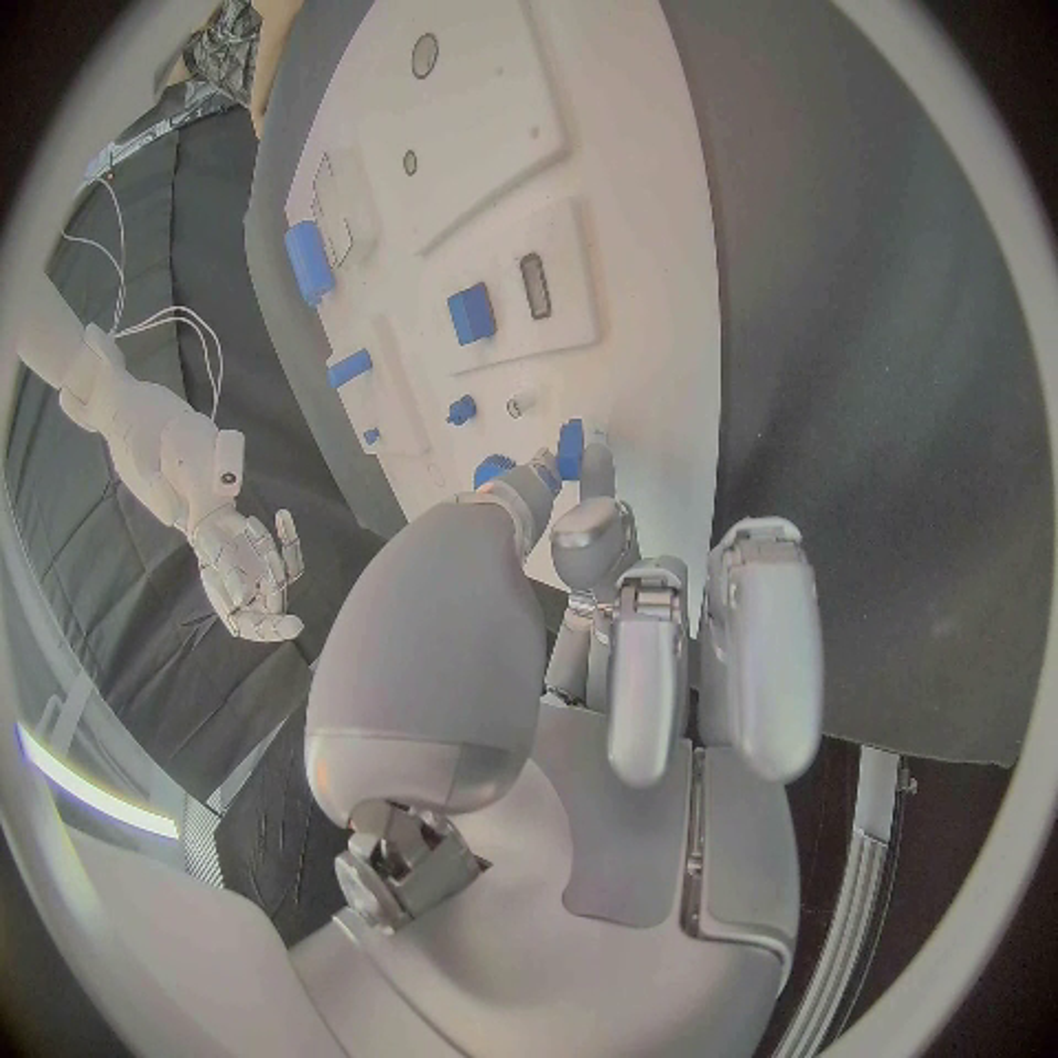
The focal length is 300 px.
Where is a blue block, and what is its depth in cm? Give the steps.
Pixel: (472, 309)
Endpoints: (465, 289), (478, 338)
Size in pixels = sqrt((478 - 465)^2 + (338 - 289)^2) = 51 px
True size: about 2.1 cm
Depth = focal length * true size / size in pixels = 300 * 2.1 / 51 = 12.4 cm
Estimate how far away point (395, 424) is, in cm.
25.7
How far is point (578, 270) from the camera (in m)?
0.105
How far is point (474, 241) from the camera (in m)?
0.128
